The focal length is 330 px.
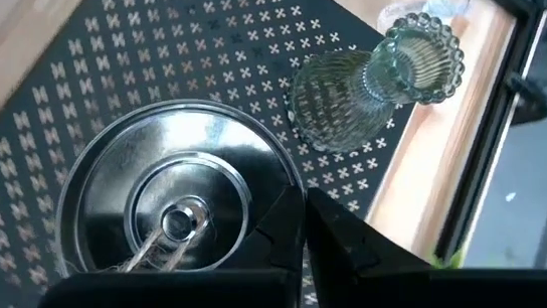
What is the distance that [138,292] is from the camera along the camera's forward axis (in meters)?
0.035

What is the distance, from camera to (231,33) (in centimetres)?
20.6

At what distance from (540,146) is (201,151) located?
198.0 centimetres

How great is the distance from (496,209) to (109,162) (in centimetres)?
176.4

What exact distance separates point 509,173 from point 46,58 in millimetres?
1828

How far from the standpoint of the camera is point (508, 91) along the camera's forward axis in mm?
422

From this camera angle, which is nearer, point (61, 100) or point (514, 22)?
point (61, 100)

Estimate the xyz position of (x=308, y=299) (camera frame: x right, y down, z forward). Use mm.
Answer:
(22, 91, 207)

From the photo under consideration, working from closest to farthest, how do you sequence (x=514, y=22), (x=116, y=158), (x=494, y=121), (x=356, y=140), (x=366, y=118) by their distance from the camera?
(x=116, y=158) < (x=366, y=118) < (x=356, y=140) < (x=494, y=121) < (x=514, y=22)

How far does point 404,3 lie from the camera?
16.09 inches

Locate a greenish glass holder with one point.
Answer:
(376, 88)

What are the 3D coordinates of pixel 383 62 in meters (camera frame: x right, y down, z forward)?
(0.048, -0.040, 0.140)

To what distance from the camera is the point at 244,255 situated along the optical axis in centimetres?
6.3

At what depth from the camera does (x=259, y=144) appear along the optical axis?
0.113 m

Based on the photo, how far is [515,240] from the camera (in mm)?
1505

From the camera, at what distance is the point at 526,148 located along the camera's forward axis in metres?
1.551

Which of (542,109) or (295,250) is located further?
(542,109)

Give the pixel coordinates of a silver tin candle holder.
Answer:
(172, 204)

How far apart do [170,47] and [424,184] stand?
333 mm
